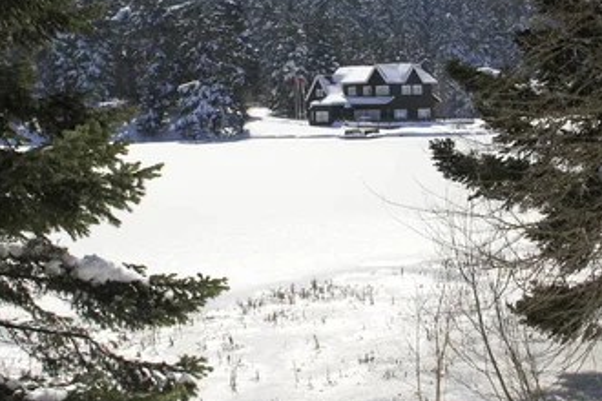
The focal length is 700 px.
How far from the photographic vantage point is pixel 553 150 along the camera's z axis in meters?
6.73

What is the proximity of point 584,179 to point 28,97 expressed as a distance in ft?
16.4

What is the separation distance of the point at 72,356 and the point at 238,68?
60.5 meters

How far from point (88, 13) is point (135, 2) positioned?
64.3 m

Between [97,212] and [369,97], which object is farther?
[369,97]

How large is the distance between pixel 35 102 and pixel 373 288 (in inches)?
469

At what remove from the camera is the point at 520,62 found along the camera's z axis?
7531mm

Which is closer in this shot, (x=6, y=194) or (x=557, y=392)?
(x=6, y=194)

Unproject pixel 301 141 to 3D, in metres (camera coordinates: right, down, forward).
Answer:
(0.09, -4.69, 54.87)

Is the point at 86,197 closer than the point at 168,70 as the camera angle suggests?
Yes

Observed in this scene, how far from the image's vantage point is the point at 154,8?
64.4 m

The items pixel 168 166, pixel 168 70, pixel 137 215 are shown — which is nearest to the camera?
pixel 137 215

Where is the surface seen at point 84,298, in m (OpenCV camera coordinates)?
(-1.30, 0.58, 4.35)

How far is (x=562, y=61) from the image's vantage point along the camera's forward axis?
812 cm

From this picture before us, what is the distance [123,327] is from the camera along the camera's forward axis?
16.1ft

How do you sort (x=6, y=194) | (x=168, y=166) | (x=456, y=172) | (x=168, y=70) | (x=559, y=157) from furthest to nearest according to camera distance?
(x=168, y=70), (x=168, y=166), (x=456, y=172), (x=559, y=157), (x=6, y=194)

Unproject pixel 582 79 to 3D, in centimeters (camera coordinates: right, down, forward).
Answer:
(320, -138, 777)

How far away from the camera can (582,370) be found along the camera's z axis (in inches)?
409

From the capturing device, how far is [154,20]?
2499 inches

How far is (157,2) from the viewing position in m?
64.5

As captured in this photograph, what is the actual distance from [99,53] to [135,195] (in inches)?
2527

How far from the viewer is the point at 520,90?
25.9 ft

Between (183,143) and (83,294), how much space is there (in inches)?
2128
